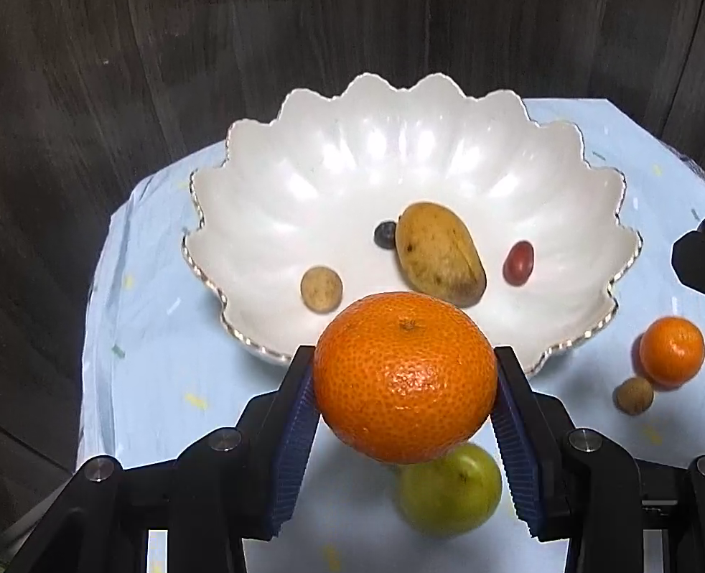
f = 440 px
Relative to the camera, is the spot at (556, 441) nearer than the spot at (175, 224)? -> yes
Relative to the camera, is the spot at (267, 111) nearer than the spot at (102, 131)? -> no
The spot at (355, 216) is how far from the camera (cm)? -> The spot at (355, 216) has a depth from the camera of 32.8 cm.
How far is the spot at (470, 150) from me, looking through this camera (cm)? -> Measured from the camera, the spot at (470, 150) is 34.3 cm away.
From the camera, how far is the spot at (489, 113) (cm)? -> The depth at the spot at (489, 113) is 32.8 cm.
Give me the direct distance from the spot at (556, 441) to the spot at (489, 113). (in cm) -> A string stretched from the spot at (556, 441) to the spot at (489, 113) would measure 31.5 cm.
Please give distance of the spot at (355, 216) from the spot at (102, 131). (in cm) -> The Euclidean distance from the spot at (355, 216) to the spot at (102, 131) measures 27.0 cm.
